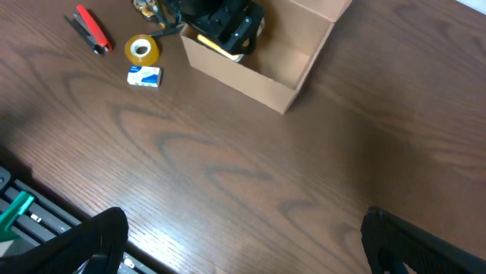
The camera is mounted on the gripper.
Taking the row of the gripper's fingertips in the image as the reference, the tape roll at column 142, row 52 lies above it.
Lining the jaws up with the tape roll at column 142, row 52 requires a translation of 18 centimeters to the left and 2 centimeters up.
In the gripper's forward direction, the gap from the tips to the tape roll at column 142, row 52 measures 40 centimeters.
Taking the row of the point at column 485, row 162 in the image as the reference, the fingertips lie below it.
